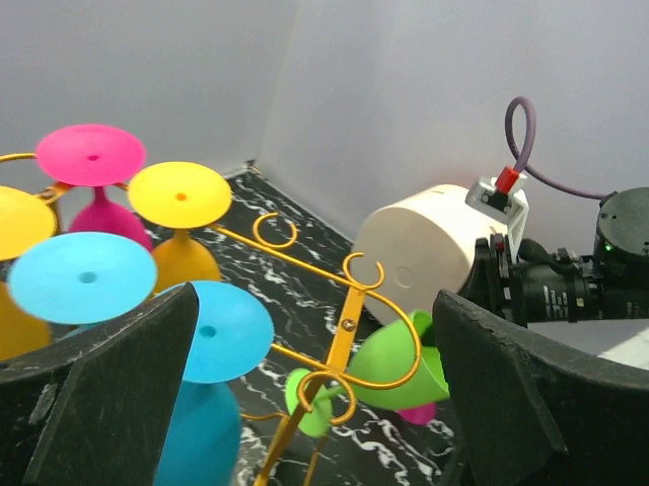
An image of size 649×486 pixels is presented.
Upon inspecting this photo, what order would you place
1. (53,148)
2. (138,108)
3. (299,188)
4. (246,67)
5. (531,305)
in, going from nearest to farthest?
1. (53,148)
2. (531,305)
3. (138,108)
4. (246,67)
5. (299,188)

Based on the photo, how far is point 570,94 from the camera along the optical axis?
610 millimetres

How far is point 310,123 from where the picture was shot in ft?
3.044

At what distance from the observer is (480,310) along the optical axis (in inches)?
4.56

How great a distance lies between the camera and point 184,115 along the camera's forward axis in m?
0.785

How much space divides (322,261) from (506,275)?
1.707 feet

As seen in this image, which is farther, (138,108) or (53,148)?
(138,108)

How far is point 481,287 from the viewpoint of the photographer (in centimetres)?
35.0

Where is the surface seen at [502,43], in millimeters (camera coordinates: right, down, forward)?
(301, -329, 637)

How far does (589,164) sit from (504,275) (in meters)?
0.432

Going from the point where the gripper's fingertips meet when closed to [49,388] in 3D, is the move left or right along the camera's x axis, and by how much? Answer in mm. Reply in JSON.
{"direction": "left", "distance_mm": 45}

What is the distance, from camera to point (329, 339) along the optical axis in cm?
68.2

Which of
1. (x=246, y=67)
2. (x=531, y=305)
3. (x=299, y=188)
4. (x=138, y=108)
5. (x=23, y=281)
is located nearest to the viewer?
(x=23, y=281)

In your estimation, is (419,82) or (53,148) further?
(419,82)

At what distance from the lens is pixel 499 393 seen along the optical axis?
93mm

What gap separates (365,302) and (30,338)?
54.8 cm

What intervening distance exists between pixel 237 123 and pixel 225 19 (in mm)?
233

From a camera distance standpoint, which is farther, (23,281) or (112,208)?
(112,208)

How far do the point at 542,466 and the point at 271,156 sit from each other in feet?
3.321

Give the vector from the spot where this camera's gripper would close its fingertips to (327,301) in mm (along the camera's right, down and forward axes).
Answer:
(21, 85, 600)

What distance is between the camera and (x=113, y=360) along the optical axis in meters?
0.090

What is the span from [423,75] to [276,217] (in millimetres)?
419

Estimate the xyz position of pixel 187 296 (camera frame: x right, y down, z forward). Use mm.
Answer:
(-46, 18, 141)

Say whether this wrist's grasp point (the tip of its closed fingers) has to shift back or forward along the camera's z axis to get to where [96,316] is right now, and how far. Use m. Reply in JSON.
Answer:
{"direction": "forward", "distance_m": 0.061}

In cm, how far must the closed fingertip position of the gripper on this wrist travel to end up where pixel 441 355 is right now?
5.0

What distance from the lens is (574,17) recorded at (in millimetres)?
571

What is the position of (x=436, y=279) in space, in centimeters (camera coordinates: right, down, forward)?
(18.6, 5.3, 61.7)
